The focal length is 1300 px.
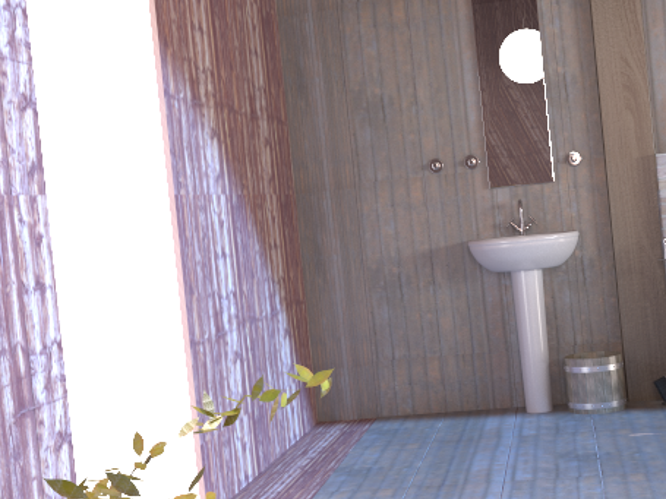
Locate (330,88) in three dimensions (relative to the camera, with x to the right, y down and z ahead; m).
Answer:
(-0.02, -0.90, 7.25)

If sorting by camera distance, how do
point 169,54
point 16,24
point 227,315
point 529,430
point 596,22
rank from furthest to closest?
point 596,22
point 529,430
point 227,315
point 169,54
point 16,24

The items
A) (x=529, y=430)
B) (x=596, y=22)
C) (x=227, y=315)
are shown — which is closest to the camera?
(x=227, y=315)

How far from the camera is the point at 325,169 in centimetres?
727

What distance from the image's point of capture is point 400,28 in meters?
7.17

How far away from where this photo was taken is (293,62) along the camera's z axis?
7.28 m

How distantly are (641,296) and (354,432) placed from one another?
1687 millimetres

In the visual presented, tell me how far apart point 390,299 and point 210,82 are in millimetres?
1976

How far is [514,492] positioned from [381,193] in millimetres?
2534

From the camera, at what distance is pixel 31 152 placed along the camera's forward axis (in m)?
3.81

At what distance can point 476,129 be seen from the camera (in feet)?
23.4

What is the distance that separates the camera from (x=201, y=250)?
5413 mm

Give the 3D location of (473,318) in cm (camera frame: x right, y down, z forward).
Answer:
(77, 38, 717)

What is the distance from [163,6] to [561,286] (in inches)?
115

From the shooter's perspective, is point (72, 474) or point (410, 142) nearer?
point (72, 474)

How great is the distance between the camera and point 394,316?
7.24 m

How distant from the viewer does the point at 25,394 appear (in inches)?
142

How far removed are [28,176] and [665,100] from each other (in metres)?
4.18

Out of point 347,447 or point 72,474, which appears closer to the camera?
point 72,474

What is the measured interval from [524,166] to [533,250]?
23.8 inches

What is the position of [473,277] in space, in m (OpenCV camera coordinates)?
(0.77, 0.15, 7.16)

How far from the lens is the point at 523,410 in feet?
23.0

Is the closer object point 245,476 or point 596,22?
point 245,476
